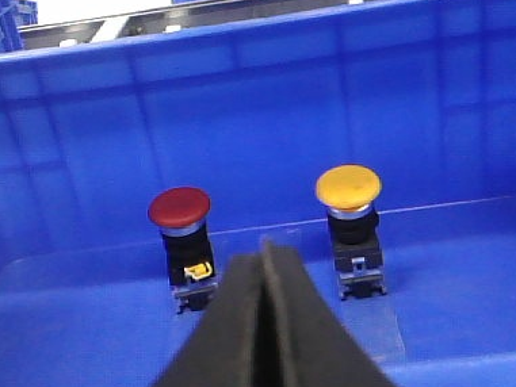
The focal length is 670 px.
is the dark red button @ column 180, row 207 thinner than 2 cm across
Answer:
no
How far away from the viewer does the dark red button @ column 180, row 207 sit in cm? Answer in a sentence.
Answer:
The dark red button @ column 180, row 207 lies at roughly 41.2 cm from the camera.
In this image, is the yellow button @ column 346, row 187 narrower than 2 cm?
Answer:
no
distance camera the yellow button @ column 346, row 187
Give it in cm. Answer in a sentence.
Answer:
The distance between the camera and the yellow button @ column 346, row 187 comes out to 39.5 cm.
